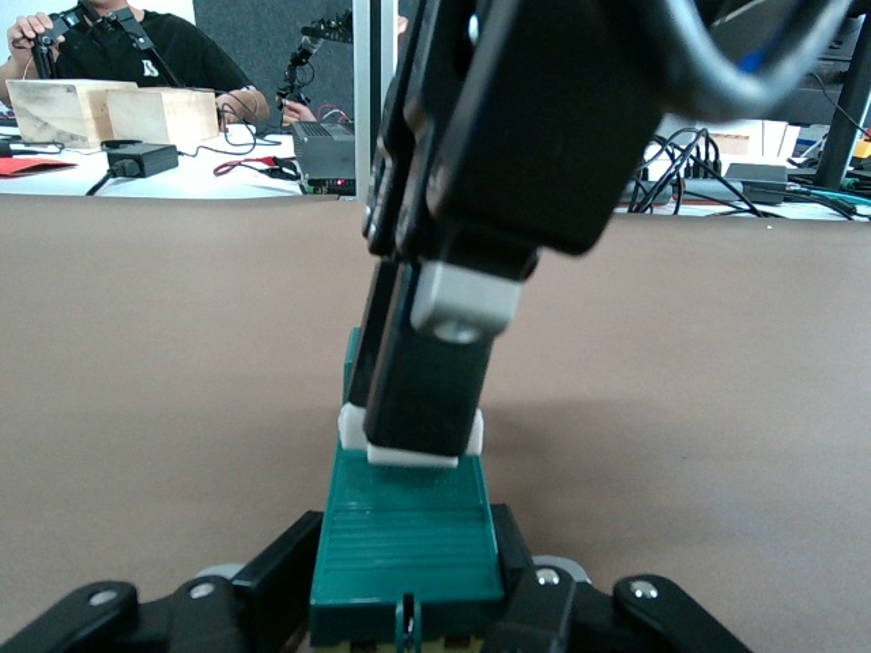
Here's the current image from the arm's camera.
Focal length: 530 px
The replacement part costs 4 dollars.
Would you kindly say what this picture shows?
It shows black robotic grippers handling a green ridged object above a brown surface, with a person and a cluttered white table in the background.
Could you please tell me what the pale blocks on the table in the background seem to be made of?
They seem to be made of wood.
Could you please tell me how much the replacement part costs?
It costs 4 dollars.
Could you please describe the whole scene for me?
A green ridged object is held between black gripper fingers at the bottom of the view, while another black robotic arm reaches down to it from above. Behind them is a plain brown surface. In the background, a person in a black T-shirt is at a white table with pale blocks, cables and electronic equipment.
